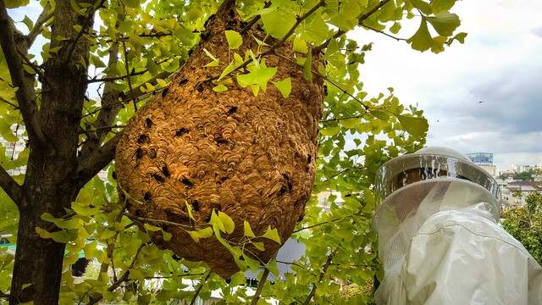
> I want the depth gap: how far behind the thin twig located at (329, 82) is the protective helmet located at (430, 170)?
24.9in
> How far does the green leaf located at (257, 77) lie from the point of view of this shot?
34.6in
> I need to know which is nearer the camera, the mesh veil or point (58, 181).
point (58, 181)
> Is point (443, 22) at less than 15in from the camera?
no
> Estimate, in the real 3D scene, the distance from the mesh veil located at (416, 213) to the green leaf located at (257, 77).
43.6in
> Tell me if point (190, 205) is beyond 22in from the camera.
yes
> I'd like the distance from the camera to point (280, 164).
45.4in
